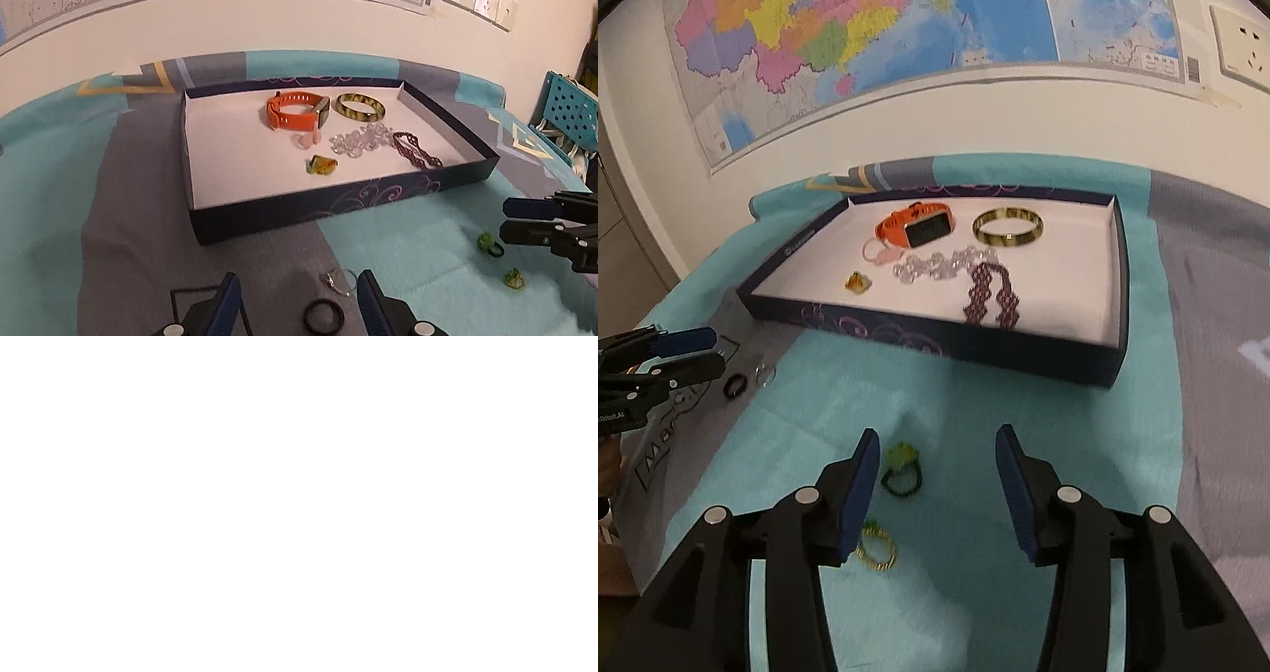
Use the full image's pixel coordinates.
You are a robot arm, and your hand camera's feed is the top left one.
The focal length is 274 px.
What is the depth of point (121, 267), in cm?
14.3
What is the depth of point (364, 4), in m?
0.322
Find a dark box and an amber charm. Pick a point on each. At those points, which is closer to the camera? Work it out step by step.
Dark box: at (340, 206), depth ≈ 18.6 cm
Amber charm: at (320, 165), depth ≈ 21.6 cm
Depths: 18.6 < 21.6
Answer: dark box
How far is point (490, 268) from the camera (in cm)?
17.1
